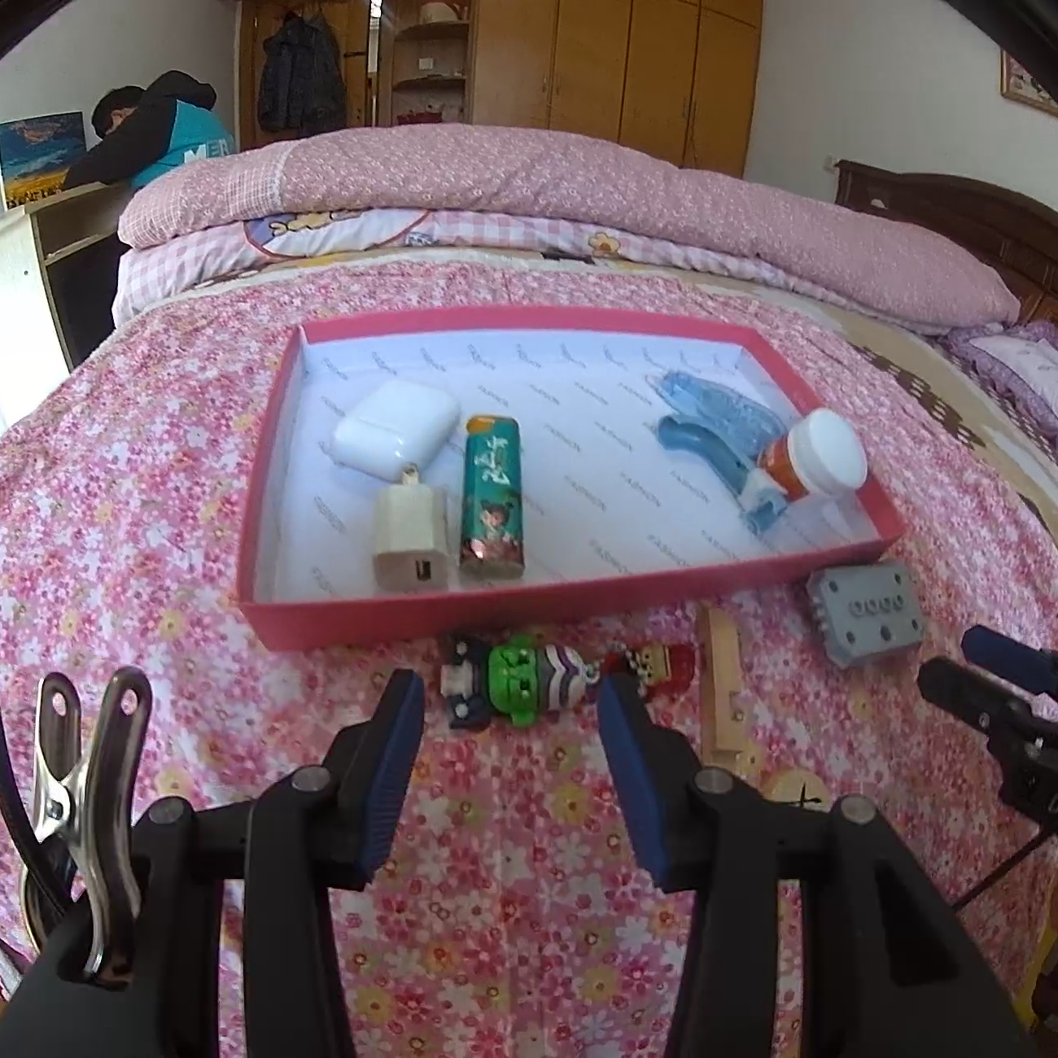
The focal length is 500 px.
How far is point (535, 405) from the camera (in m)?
0.24
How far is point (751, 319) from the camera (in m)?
0.47
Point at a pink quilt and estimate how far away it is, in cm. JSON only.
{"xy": [512, 927], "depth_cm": 11.5}
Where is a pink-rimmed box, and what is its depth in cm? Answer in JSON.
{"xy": [367, 618], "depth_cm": 14.5}
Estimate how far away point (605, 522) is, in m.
0.20
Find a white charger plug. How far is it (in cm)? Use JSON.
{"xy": [413, 560], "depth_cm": 15.9}
